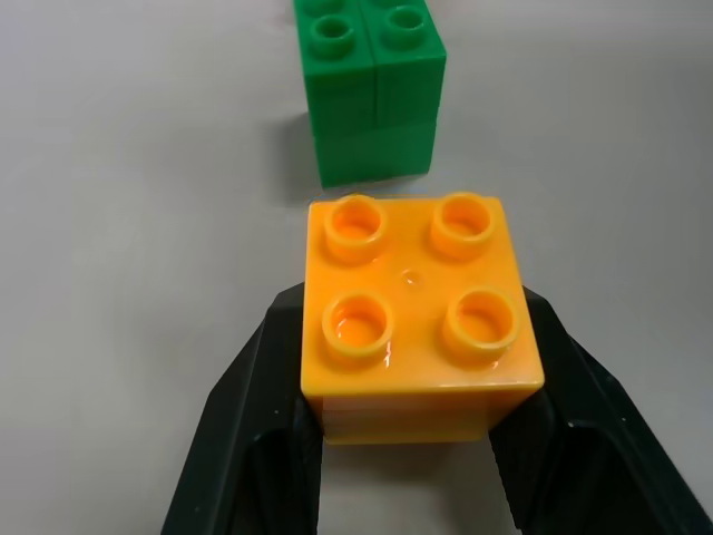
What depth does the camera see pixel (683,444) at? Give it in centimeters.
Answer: Estimated at 7.9 cm.
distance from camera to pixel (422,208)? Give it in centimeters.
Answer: Its depth is about 7.7 cm.
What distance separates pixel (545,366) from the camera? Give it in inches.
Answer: Approximately 2.6 in.
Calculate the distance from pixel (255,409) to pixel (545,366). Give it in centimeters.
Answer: Somewhere around 4.3 cm.
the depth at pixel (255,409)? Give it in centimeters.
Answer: Roughly 6.1 cm.
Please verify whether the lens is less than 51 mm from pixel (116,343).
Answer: No.
